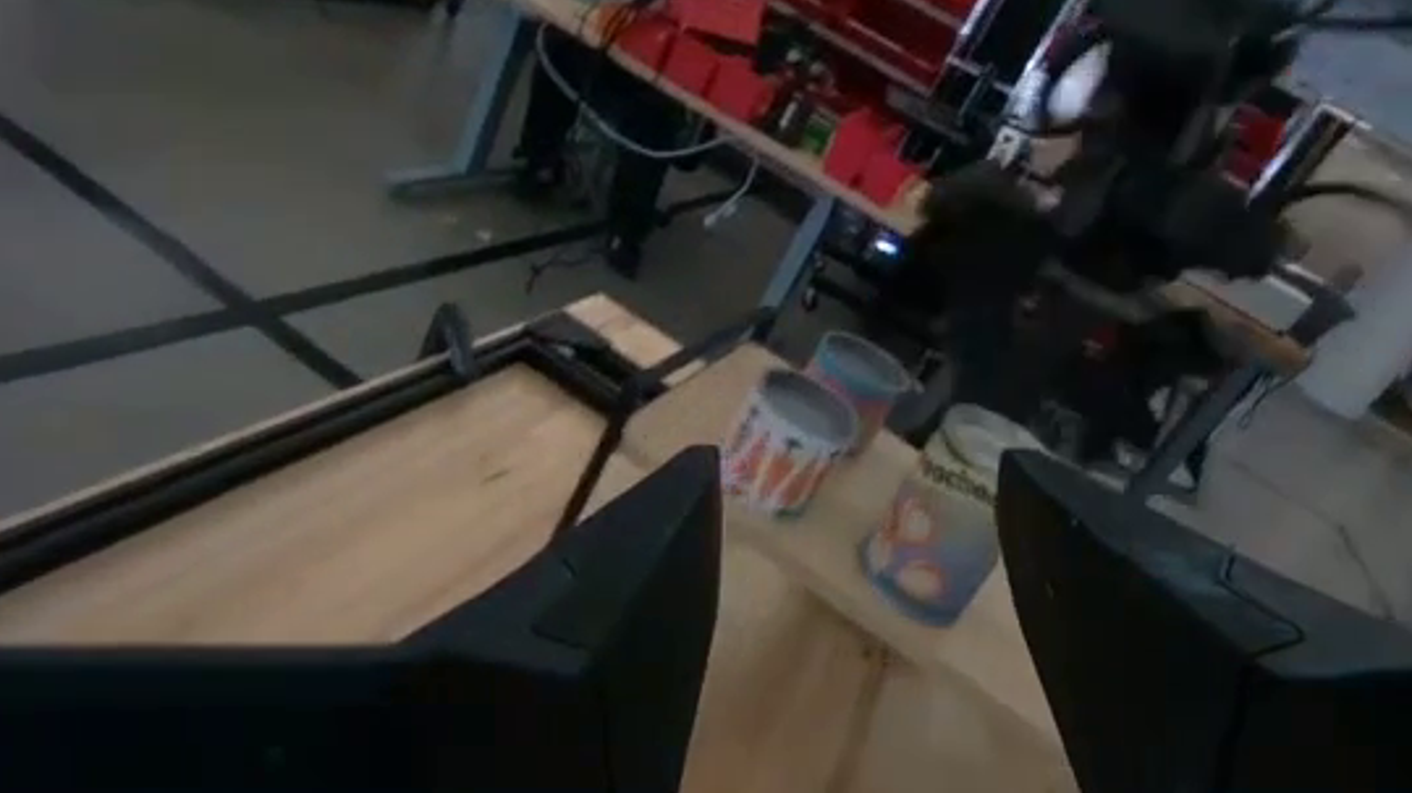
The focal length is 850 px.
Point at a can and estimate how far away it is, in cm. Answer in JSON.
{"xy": [931, 548], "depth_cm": 41.7}
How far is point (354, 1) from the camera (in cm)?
406.9
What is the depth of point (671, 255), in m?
3.330
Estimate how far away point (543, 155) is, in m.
3.159
